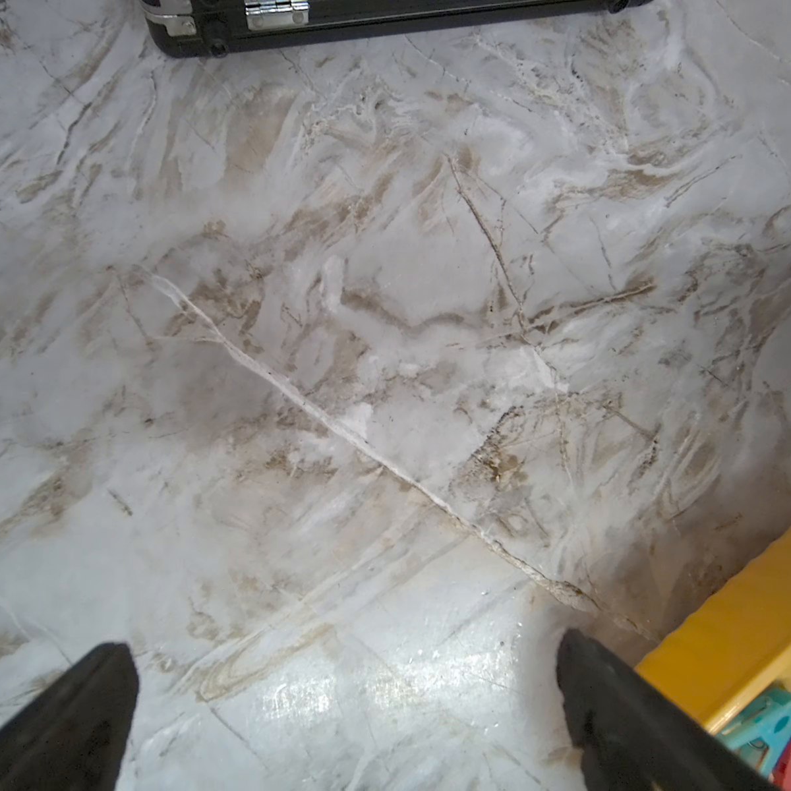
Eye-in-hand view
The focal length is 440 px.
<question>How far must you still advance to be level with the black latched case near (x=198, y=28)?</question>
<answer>~8.8 inches</answer>
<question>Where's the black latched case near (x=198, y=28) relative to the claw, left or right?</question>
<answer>left</answer>
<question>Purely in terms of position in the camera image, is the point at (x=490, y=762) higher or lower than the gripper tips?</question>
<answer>lower</answer>
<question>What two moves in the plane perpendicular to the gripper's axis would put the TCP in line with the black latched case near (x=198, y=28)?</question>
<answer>left: 3.0 inches, up: 5.8 inches</answer>
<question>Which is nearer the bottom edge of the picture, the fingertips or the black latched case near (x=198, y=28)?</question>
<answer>the fingertips</answer>
